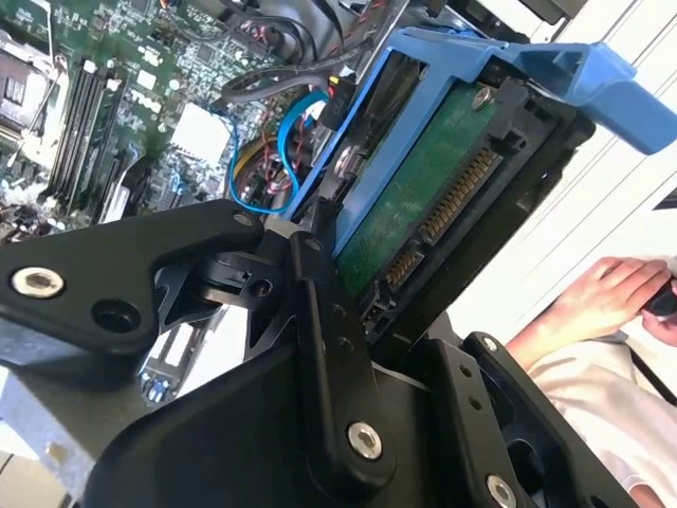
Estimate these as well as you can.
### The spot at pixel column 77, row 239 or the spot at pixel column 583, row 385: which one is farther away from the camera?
the spot at pixel column 583, row 385

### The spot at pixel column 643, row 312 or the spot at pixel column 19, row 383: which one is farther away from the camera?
the spot at pixel column 643, row 312

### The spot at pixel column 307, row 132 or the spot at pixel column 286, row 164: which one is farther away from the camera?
the spot at pixel column 307, row 132

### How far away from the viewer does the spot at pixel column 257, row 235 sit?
about 10.9 cm

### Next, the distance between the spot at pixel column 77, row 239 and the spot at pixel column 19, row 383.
about 2.6 cm

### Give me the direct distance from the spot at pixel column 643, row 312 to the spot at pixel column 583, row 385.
about 25.2 cm

